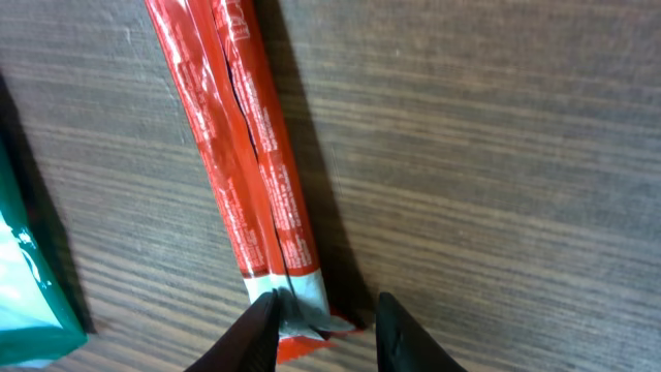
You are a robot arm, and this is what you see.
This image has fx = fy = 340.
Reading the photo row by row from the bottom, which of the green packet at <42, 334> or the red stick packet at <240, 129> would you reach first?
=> the green packet
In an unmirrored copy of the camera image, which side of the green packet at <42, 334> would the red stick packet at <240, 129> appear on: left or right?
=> right
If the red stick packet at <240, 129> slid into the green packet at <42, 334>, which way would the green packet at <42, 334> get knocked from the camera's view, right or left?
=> left
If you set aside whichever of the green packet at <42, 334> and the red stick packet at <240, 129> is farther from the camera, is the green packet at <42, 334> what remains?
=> no
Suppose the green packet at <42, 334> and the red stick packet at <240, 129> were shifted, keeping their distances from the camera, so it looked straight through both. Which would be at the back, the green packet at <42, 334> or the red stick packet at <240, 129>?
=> the green packet
